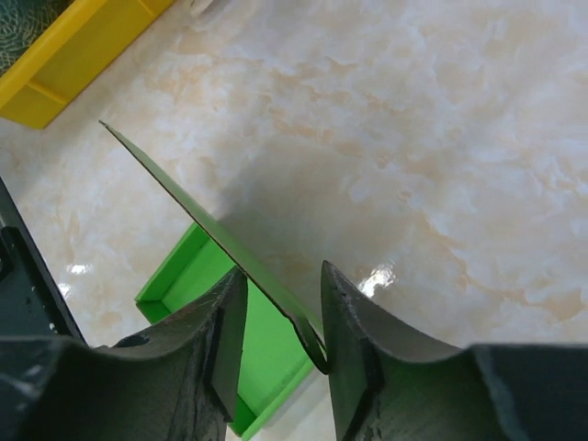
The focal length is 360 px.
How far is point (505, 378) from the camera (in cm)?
3.2
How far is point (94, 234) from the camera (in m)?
0.320
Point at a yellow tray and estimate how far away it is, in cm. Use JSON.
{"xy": [88, 36], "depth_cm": 31.8}
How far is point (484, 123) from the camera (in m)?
0.230
